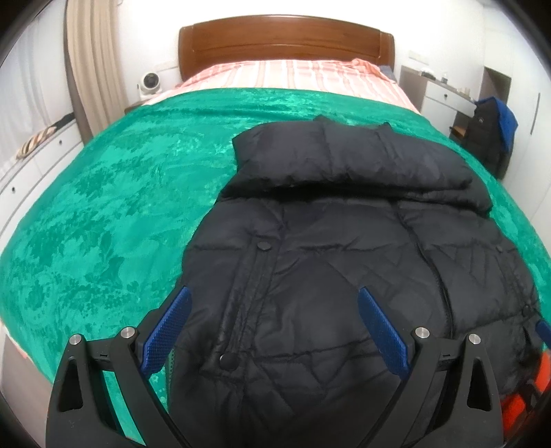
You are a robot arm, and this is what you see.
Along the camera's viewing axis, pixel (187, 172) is 0.362 m out.
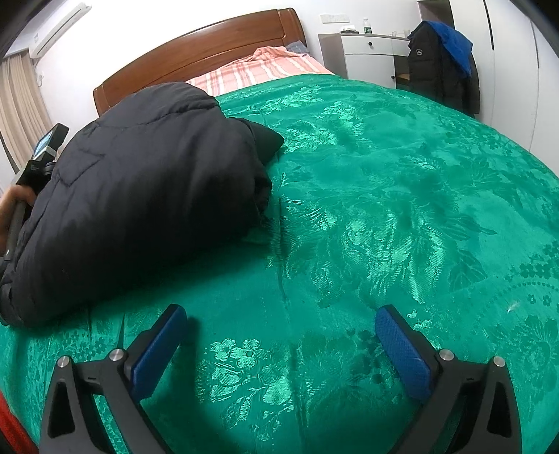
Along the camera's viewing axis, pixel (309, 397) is 0.081 m out.
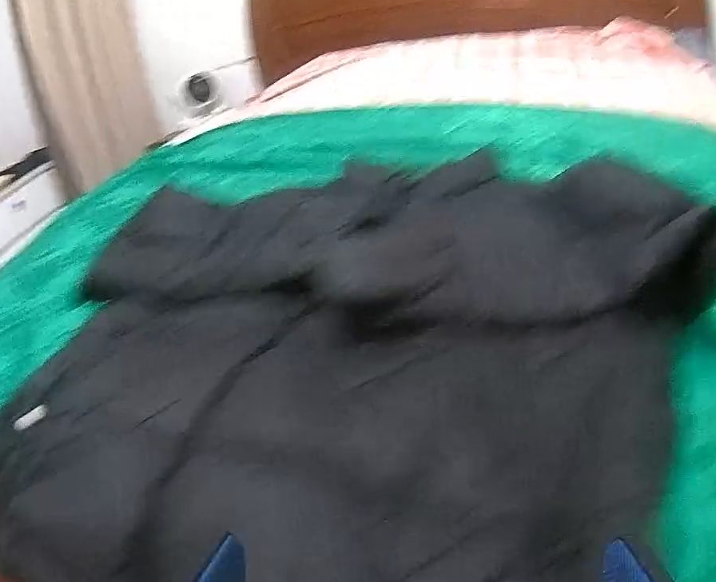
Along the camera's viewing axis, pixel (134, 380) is 0.330 m out.
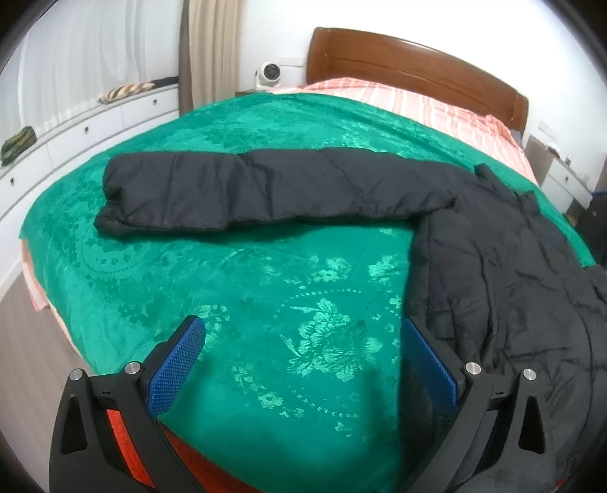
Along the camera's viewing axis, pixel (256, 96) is 0.840 m out.
